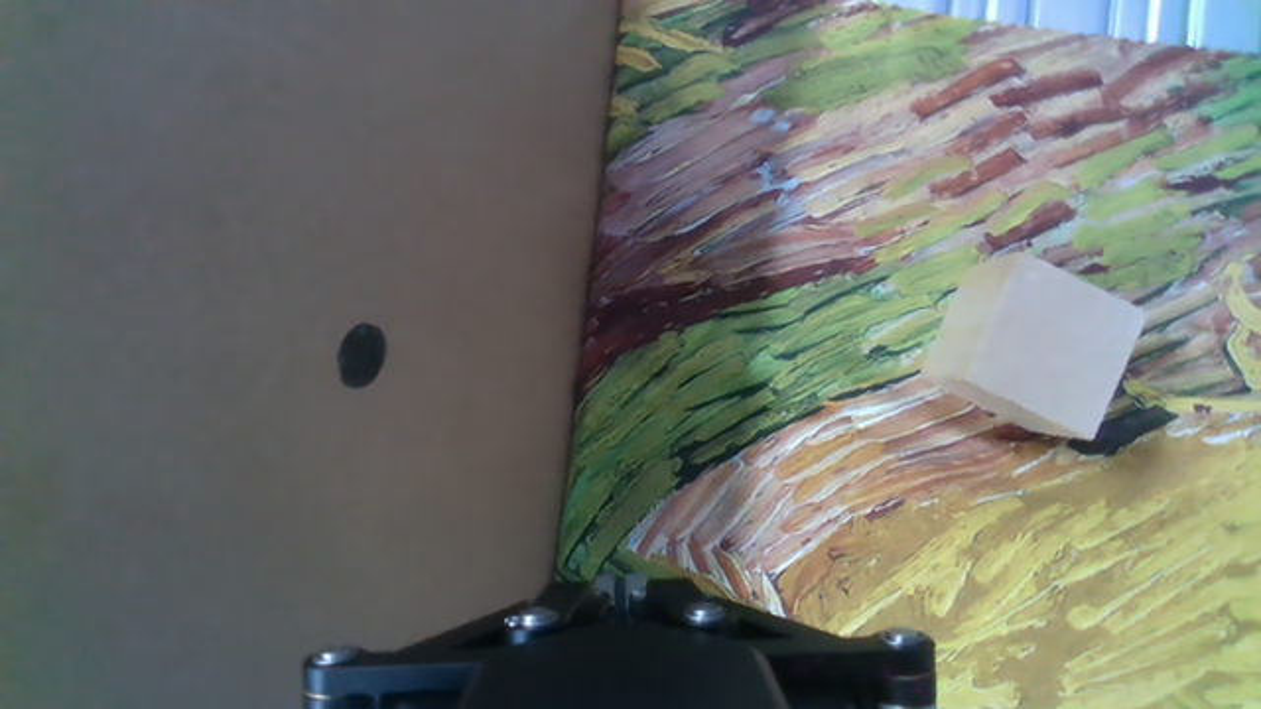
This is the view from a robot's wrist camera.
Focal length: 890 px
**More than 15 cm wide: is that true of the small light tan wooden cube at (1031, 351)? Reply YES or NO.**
NO

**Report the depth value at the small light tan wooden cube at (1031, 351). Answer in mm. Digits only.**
369

